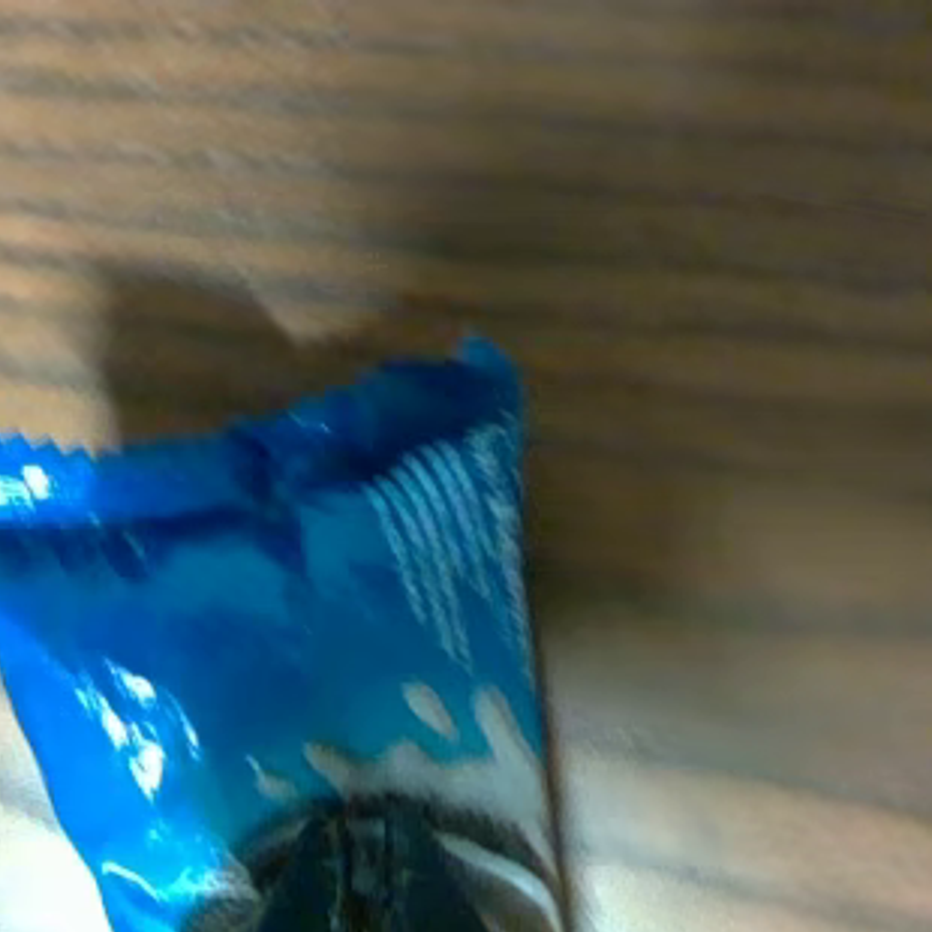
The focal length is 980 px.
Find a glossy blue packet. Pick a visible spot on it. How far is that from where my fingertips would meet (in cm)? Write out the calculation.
Where the fingertips would meet: at (337, 895), depth ≈ 9.5 cm
Glossy blue packet: at (239, 587), depth ≈ 9.6 cm
Ahead = object depth - fingertip depth = 9.6 - 9.5 = 0.1 cm
Right of the fingertips ≈ -1.0 cm
Down from the fingertips ≈ -3.0 cm
Distance = sqrt(ahead^2 + right^2 + down^2) = sqrt(0.1^2 + (-1.0)^2 + (-3.0)^2) = 3.2 cm
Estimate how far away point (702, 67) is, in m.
0.103
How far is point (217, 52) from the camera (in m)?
0.109
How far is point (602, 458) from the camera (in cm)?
11.1
